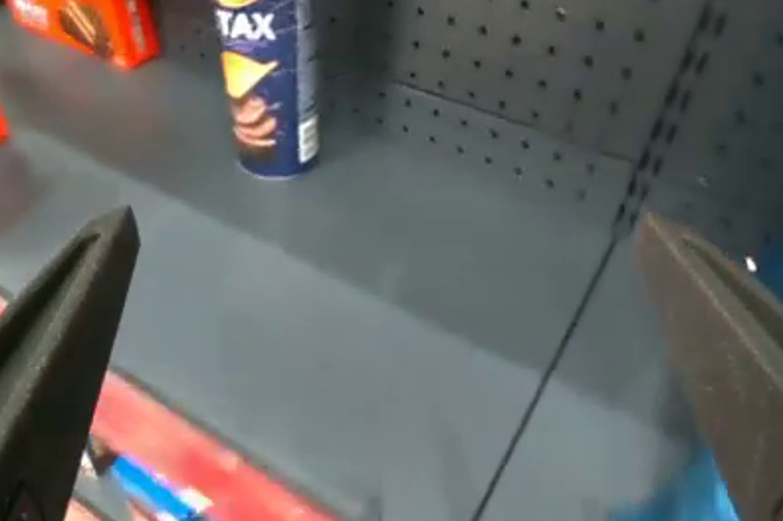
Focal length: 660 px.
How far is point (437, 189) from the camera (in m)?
0.488
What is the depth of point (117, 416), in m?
0.387
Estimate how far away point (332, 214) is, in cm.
46.9
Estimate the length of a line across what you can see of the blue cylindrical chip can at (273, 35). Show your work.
True size ≈ 6.0 cm
Endpoints: (221, 37), (315, 34)
Apparent size = sqrt((315 - 221)^2 + (37 - 34)^2) = 94 px
